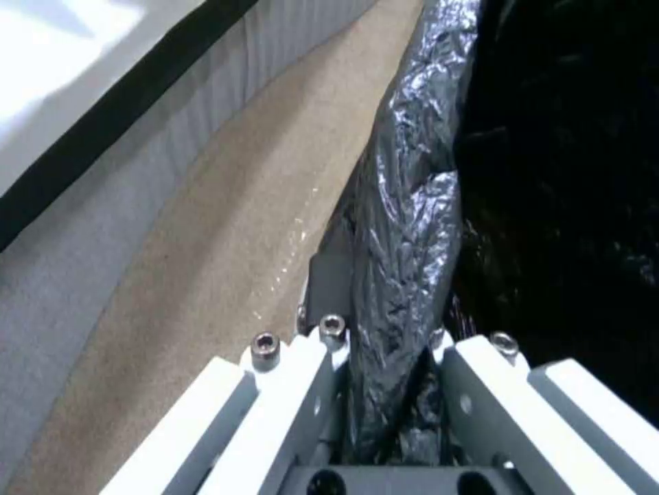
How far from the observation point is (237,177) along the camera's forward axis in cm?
60.1

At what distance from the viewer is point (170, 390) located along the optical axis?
430 millimetres

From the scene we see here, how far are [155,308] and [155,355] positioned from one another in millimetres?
52

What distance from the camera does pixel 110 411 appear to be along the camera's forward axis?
0.408m

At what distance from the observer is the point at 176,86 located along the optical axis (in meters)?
0.484

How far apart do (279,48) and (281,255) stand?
34.7 cm

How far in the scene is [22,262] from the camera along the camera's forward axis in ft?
1.041

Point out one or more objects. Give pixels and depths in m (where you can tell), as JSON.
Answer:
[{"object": "crinkled black bag", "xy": [401, 227]}, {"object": "floor", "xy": [226, 233], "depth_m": 0.545}]

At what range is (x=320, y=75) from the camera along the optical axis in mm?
766

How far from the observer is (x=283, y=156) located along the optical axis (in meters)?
0.639

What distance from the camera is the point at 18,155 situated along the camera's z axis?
0.193m

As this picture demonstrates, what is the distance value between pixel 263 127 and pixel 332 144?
0.139m

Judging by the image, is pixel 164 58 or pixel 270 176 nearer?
pixel 164 58

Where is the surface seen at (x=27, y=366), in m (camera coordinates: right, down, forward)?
(-0.314, 0.094, 0.345)

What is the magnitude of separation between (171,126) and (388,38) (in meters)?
0.617

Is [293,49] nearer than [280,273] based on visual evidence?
No

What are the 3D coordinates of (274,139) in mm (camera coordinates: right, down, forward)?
(-106, -158, 655)

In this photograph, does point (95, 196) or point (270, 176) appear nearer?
point (95, 196)
